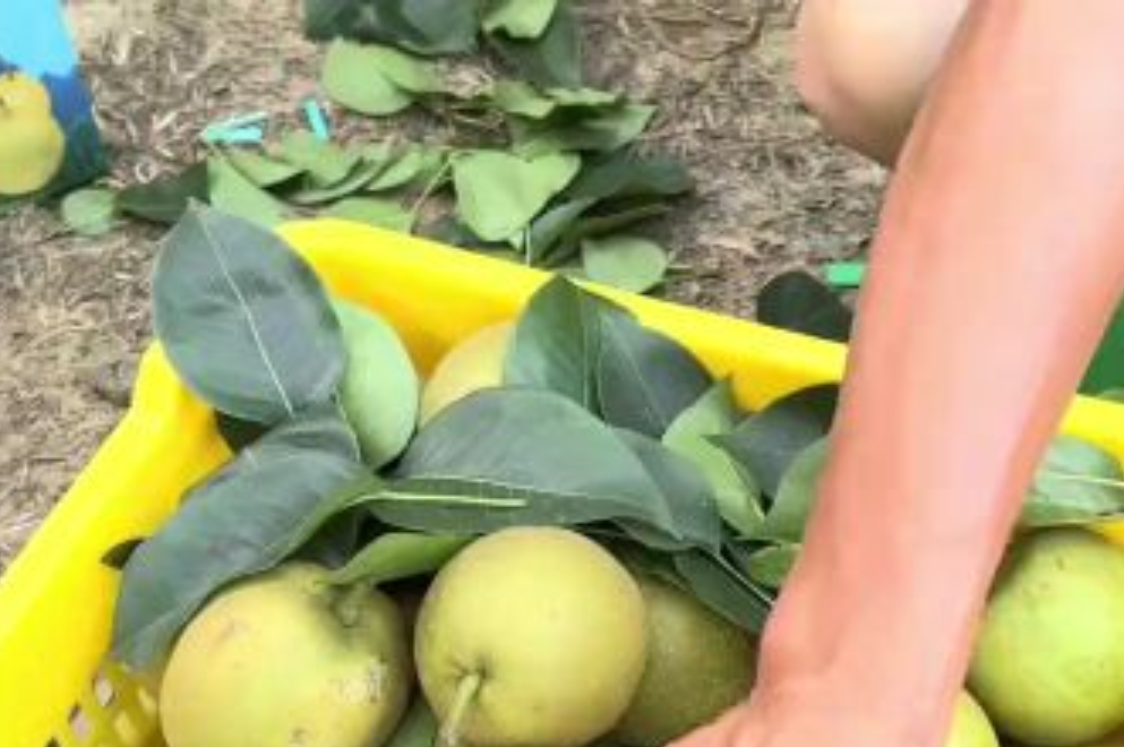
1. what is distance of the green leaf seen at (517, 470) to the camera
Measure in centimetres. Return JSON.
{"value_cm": 97.5}
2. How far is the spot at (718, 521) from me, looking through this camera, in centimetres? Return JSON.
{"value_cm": 98.8}
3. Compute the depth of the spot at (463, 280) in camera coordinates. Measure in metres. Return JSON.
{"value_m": 1.058}
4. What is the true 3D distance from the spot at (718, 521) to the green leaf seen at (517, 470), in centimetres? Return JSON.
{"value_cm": 6.8}
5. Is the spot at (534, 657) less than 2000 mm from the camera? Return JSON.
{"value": true}
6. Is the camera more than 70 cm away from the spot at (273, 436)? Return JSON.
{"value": true}
